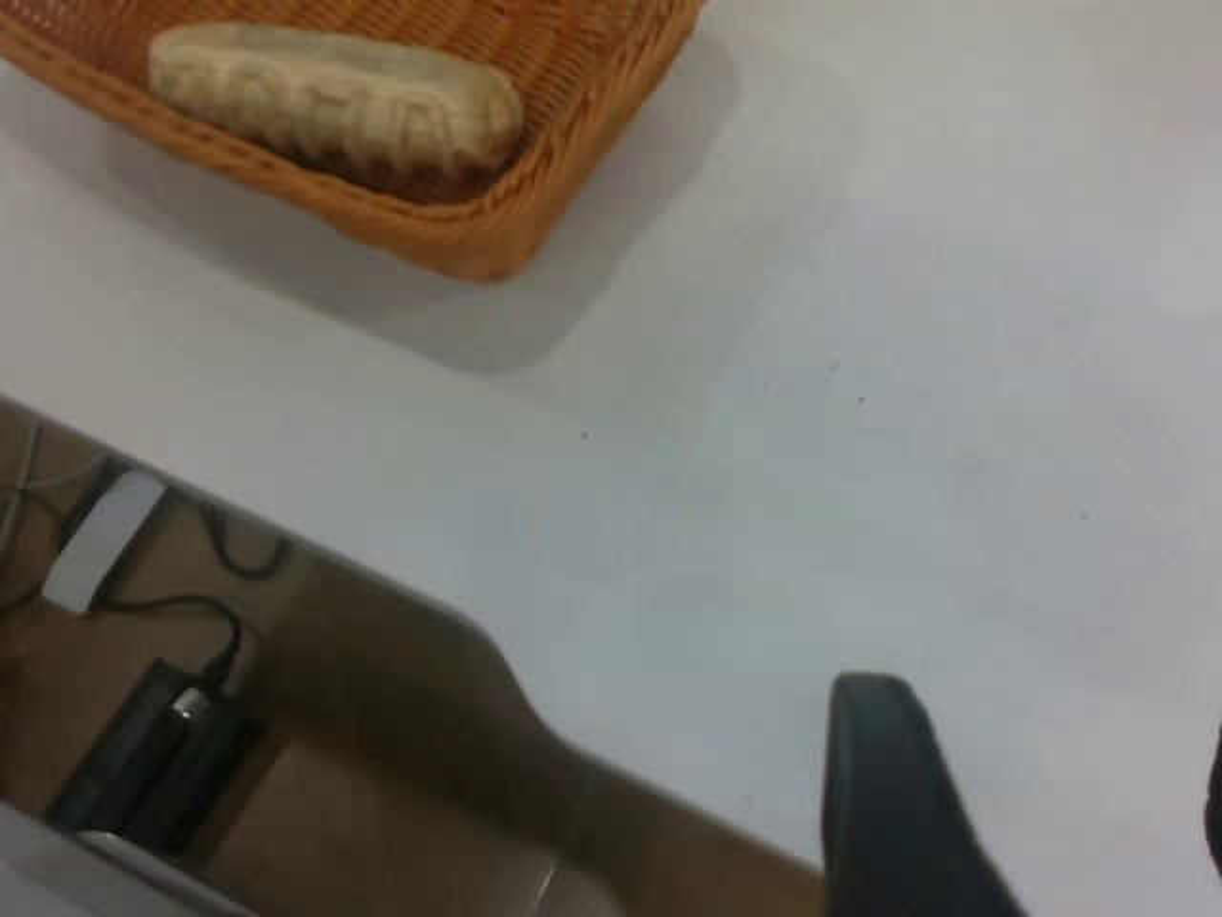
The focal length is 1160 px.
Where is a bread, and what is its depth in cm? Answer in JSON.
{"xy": [335, 96], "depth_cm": 42.1}
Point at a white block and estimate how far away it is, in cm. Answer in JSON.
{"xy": [105, 543], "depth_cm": 121.0}
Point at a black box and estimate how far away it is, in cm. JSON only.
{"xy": [153, 755], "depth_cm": 107.8}
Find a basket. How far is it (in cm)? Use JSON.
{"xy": [573, 144], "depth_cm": 38.5}
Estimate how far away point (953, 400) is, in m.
0.45
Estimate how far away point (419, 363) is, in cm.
45.9
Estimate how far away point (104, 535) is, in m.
1.21
